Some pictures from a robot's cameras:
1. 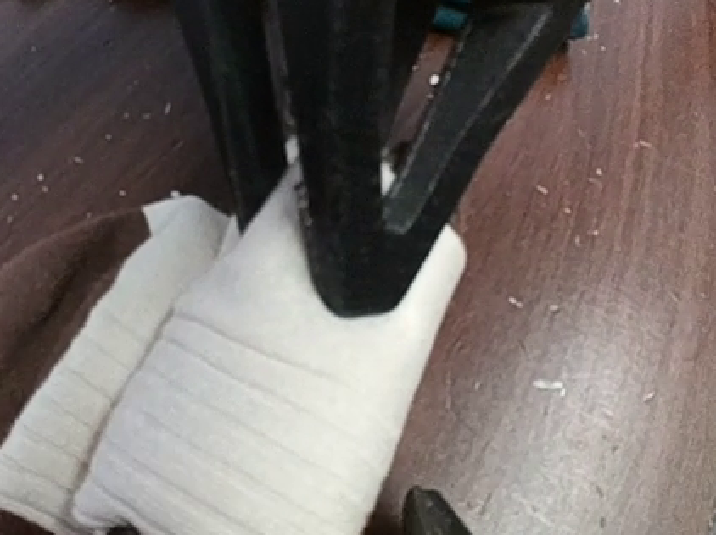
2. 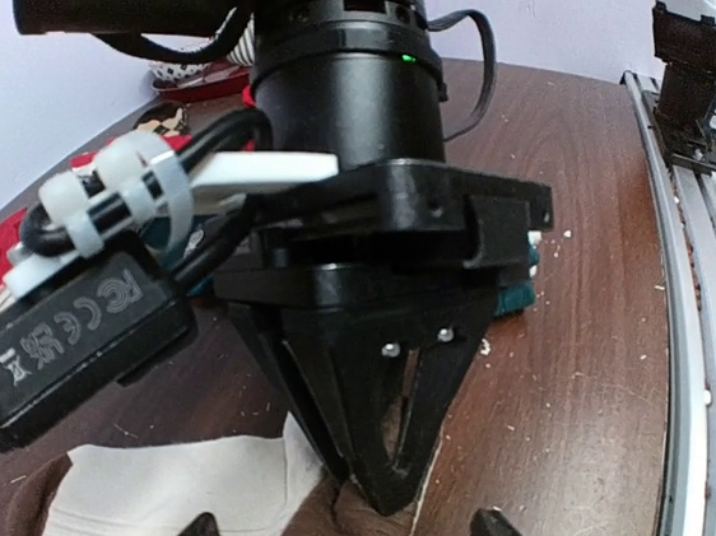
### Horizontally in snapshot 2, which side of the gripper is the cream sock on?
Left.

